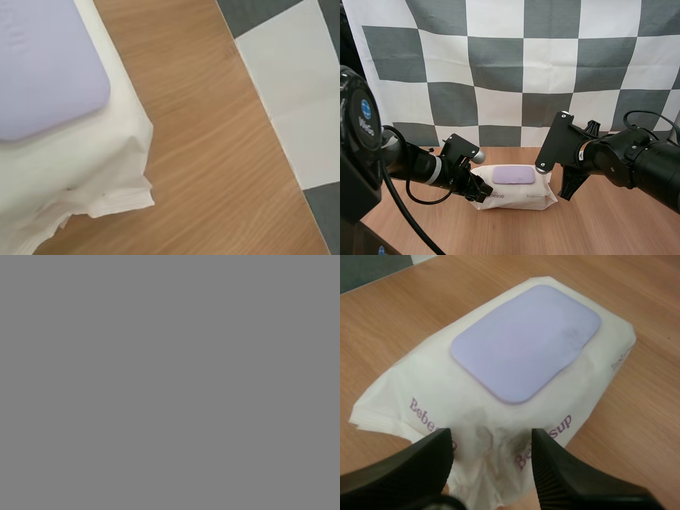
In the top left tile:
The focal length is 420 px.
[request] Between the point at (114,177) and the pack @ (6,181), which is at greater depth? Tell me briefly.
[reply] Probably the point at (114,177).
[request] Between the point at (256,101) and the point at (135,240), which is at greater depth? Tell me briefly.
[reply] Probably the point at (256,101).
[request] Between the point at (132,130) and the point at (284,122), which is at greater depth? Tell me briefly.
[reply] Probably the point at (284,122).
[request] How far apart are the pack @ (6,181) and the point at (114,177) in real space, point to point? Tell me briefly.
[reply] Around 6.6 centimetres, point to point.
[request] Depth of the point at (184,79) from the viewer? Tell me briefly.
[reply] The depth is 34.4 centimetres.
[request] Depth reading at the point at (240,238)? Tell me briefly.
[reply] Its depth is about 33.3 centimetres.
[request] Estimate the distance that separates the point at (240,238) and the point at (284,122). Tell me briefly.
[reply] Looks like 11.9 centimetres.
[request] How far are the point at (135,240) and the point at (256,101) from each other? Tell me briefly.
[reply] 17.8 centimetres
